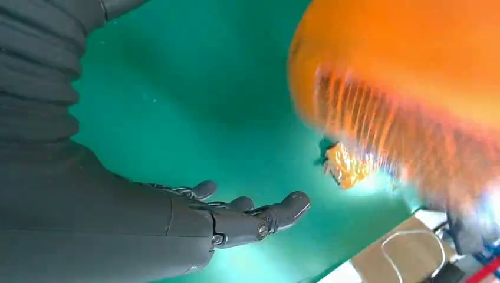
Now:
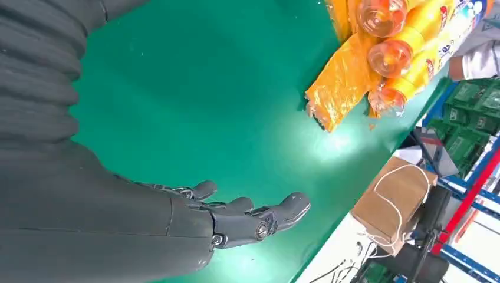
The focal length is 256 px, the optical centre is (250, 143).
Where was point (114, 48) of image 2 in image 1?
[127, 94]
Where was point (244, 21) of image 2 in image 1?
[273, 79]
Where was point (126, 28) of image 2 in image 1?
[142, 77]
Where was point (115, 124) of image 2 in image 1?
[115, 161]
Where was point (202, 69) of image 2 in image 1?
[217, 120]
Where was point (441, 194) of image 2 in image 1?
[455, 275]
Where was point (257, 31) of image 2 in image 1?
[286, 89]
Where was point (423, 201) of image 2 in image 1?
[432, 275]
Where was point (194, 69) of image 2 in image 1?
[208, 120]
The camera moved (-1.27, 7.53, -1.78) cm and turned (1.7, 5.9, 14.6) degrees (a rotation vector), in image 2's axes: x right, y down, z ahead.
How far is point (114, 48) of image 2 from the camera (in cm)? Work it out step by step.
In image 1: (127, 94)
Lens distortion: small
Corrected for the turn = (127, 94) rotated by (-1.7, -5.9, -14.6) degrees = (85, 137)
Disparity in y = 137 - 48 = 89 px
Pixels from centre = 137 - 143 = -6 px
Depth = (focal length * move down - pixels from centre * move ahead) / disparity = (256 * 7.53 - (-6) * (-1.78)) / 89 = (1927.68 - 10.68) / 89 = 1917 / 89 = 21.5 cm
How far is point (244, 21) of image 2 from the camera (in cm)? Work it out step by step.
In image 1: (273, 79)
Lens distortion: small
Corrected for the turn = (273, 79) rotated by (-1.7, -5.9, -14.6) degrees = (231, 87)
Disparity in y = 87 - 21 = 66 px
Pixels from centre = 87 - 143 = -56 px
Depth = (focal length * move down - pixels from centre * move ahead) / disparity = (256 * 7.53 - (-56) * (-1.78)) / 66 = (1927.68 - 99.68) / 66 = 1828 / 66 = 27.7 cm
